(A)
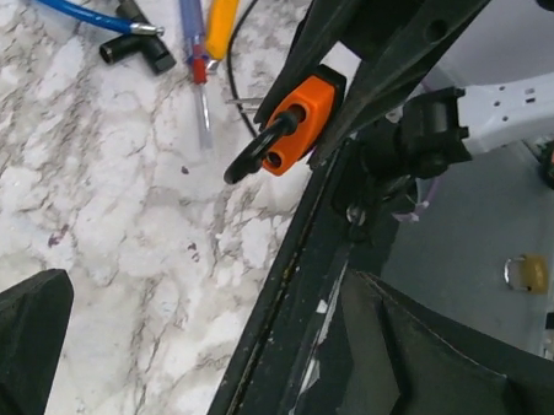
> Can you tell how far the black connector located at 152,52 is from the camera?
19.0 in
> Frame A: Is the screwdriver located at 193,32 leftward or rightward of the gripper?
left
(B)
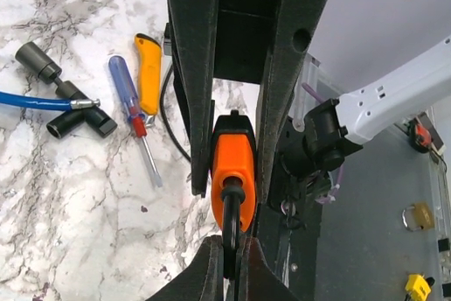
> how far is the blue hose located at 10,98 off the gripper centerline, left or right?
9.9 in to the left
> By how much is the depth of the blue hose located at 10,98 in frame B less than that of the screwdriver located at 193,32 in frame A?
6.0 in
